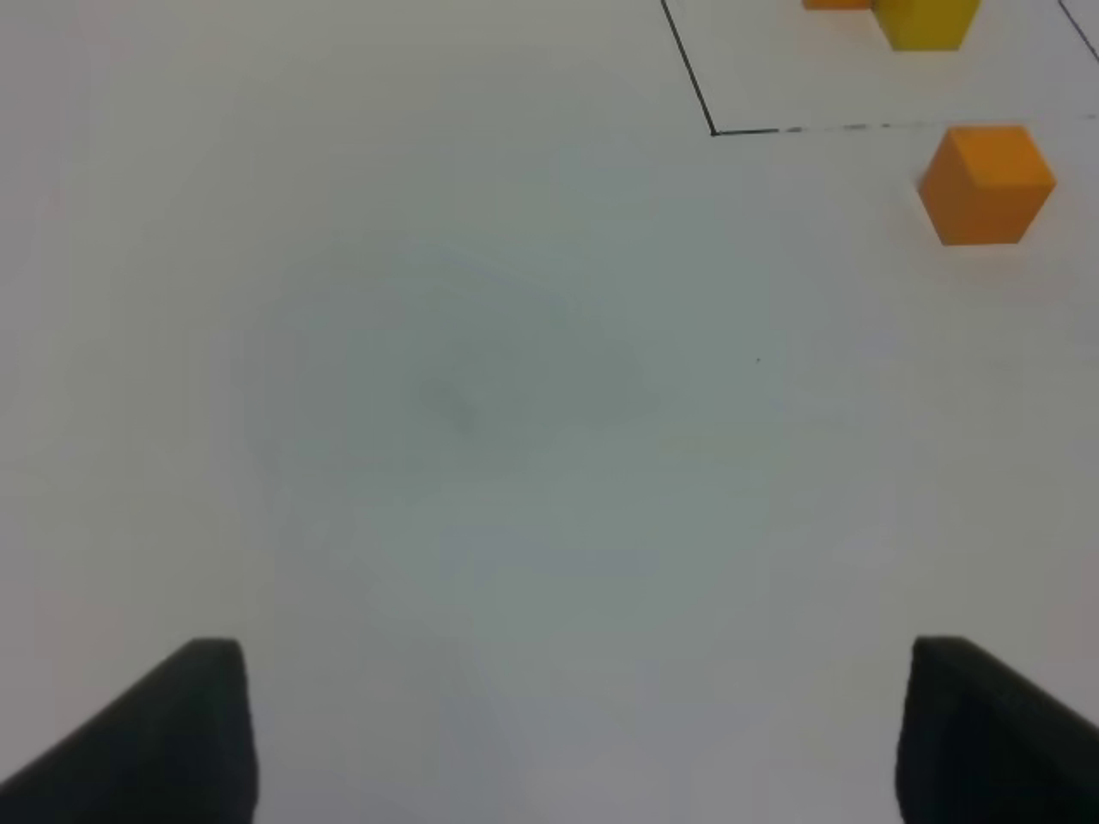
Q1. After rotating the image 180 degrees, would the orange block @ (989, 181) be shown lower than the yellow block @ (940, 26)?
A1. no

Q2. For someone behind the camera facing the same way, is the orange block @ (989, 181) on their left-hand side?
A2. no

